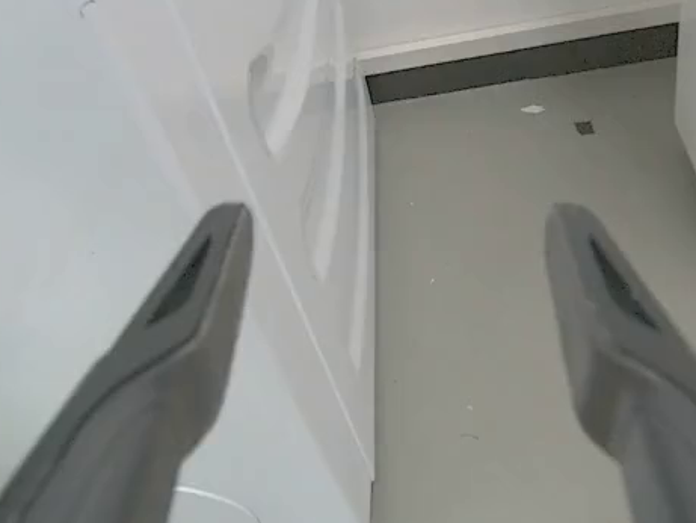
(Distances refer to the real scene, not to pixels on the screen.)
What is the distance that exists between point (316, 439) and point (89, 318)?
14.0cm

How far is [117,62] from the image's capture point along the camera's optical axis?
8.98 inches

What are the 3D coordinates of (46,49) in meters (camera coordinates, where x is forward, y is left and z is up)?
(0.223, 0.091, 0.064)

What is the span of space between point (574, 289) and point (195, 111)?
0.706ft

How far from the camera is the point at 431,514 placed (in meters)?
0.530

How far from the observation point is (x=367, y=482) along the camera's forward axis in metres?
0.505

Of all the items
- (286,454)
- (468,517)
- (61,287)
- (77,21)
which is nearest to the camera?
(77,21)

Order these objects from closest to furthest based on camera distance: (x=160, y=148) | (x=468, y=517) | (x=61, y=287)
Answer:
1. (x=160, y=148)
2. (x=61, y=287)
3. (x=468, y=517)

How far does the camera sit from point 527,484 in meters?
0.526

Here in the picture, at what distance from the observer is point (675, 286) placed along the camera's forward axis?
597 millimetres

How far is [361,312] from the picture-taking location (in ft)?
1.891

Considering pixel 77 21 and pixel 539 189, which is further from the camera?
pixel 539 189

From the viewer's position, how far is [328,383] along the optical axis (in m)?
0.436

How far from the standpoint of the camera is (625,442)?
0.084 m

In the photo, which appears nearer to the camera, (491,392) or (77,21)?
(77,21)

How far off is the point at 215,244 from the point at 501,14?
2.402 feet

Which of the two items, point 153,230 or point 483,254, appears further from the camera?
point 483,254

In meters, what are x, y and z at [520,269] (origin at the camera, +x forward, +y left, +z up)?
(0.654, -0.152, -0.007)

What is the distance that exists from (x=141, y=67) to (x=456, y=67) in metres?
0.629

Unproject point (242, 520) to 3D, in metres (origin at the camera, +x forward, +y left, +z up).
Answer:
(0.466, 0.062, -0.154)

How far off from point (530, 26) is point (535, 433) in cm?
43.8

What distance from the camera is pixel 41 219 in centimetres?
27.7

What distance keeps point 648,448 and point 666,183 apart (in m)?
0.658
